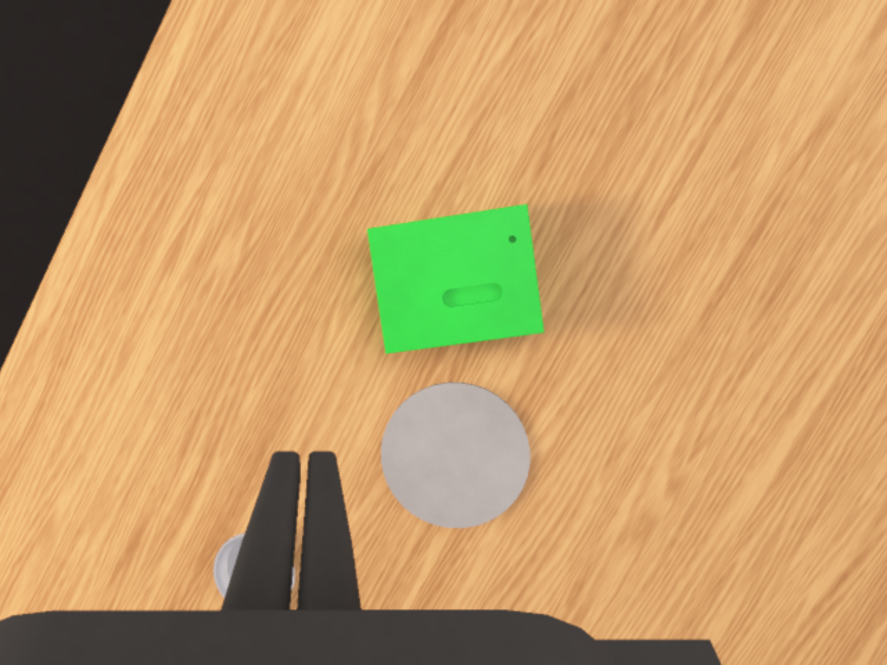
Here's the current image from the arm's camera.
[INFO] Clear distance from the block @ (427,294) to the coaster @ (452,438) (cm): 2.8
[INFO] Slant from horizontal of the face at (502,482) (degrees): 0
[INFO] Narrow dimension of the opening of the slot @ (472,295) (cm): 1.1
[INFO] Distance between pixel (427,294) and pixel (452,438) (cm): 10.2
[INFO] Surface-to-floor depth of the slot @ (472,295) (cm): 0.4
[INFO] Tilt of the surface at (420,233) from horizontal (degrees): 0
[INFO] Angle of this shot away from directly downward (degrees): 7
